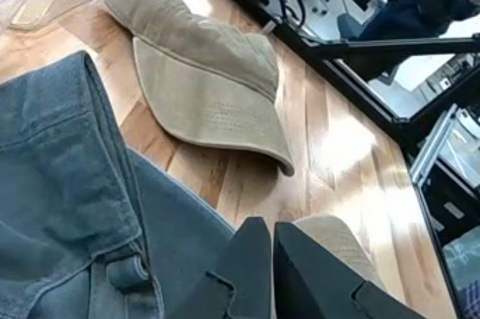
Getting the TCP in line with the tan hat at pixel [207, 65] takes 4.5cm to the left and 0.0cm up.
Only counting the approach direction, the tan hat at pixel [207, 65] is forward of the fingertip plane by 32.9cm.
